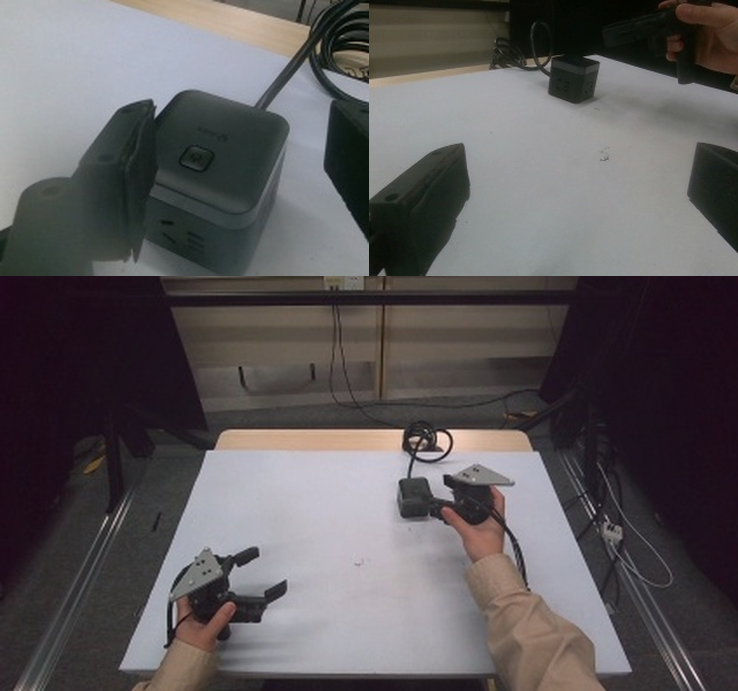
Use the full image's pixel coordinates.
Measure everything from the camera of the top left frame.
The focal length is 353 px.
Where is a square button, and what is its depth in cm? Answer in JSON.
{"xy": [196, 157], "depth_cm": 14.5}
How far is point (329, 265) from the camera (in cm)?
16.9
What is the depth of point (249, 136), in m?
0.156
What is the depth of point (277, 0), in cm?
159.4
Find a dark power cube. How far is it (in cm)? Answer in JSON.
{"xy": [216, 178], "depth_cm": 13.8}
